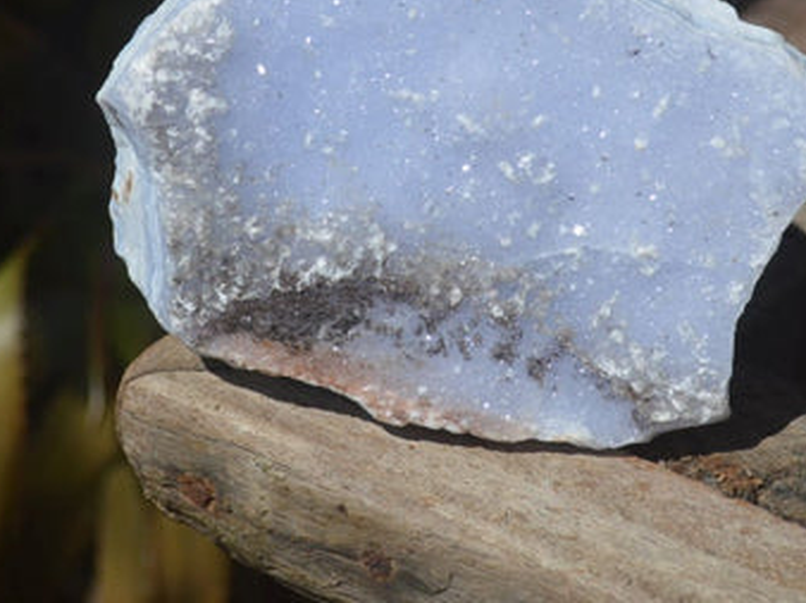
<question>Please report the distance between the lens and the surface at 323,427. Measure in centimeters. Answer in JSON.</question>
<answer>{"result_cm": 38.8}</answer>
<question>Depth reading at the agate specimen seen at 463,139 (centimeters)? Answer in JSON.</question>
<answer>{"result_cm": 38.0}</answer>
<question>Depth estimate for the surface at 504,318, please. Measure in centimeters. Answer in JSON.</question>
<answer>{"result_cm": 38.7}</answer>
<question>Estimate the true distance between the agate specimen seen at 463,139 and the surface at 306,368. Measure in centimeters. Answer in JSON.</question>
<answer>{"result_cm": 4.7}</answer>
